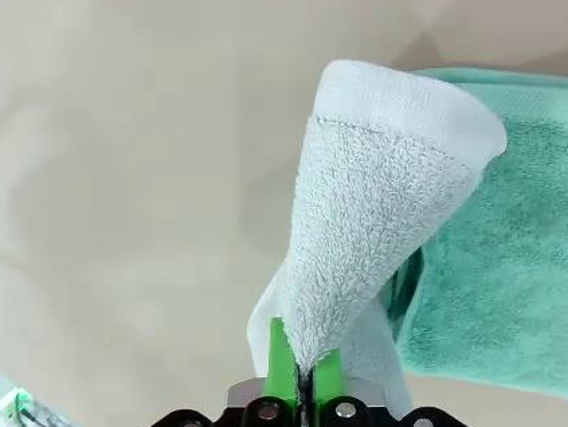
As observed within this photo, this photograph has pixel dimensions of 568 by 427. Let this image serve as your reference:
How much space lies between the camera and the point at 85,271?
18.38 inches

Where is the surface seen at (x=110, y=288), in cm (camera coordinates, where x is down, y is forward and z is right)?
(7.3, 45.7, -17.2)

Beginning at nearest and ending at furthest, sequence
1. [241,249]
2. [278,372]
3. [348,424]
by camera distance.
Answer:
[348,424] → [278,372] → [241,249]

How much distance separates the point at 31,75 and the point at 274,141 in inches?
10.54

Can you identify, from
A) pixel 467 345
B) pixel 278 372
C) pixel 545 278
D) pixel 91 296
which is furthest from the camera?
pixel 91 296

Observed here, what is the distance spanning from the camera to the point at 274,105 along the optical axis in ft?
1.080

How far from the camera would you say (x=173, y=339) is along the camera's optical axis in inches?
17.33

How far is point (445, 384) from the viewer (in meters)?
0.336

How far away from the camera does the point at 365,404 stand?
11.0 centimetres

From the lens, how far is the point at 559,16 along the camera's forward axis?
237mm

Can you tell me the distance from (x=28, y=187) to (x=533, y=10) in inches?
18.99

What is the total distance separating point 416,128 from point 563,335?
193 mm

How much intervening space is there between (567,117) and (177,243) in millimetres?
307

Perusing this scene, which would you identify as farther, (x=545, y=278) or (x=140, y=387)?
(x=140, y=387)

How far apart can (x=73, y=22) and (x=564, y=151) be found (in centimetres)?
39.3

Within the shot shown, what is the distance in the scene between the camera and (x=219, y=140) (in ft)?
1.164

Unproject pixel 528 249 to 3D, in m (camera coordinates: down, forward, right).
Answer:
(0.020, 0.259, 0.142)

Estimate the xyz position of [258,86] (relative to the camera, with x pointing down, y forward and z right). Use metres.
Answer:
(-0.088, 0.330, -0.018)

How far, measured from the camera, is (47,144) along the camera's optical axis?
435mm

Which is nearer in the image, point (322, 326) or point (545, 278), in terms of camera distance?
point (322, 326)

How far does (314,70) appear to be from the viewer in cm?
30.9

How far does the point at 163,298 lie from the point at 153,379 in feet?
0.359

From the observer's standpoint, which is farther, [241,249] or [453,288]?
[241,249]
